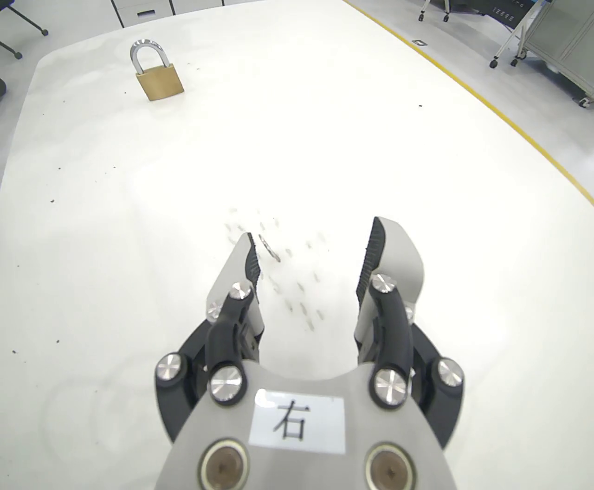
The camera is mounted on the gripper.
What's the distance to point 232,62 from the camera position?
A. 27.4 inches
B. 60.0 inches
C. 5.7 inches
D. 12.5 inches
D

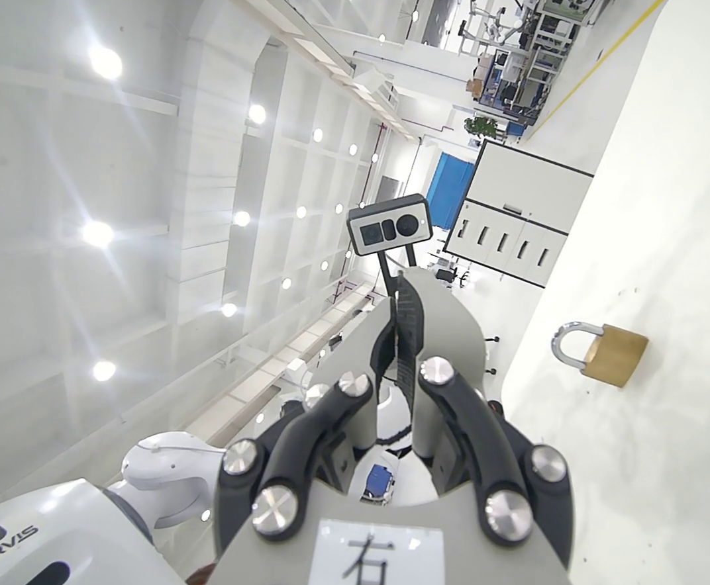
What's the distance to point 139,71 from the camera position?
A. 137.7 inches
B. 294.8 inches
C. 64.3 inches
A

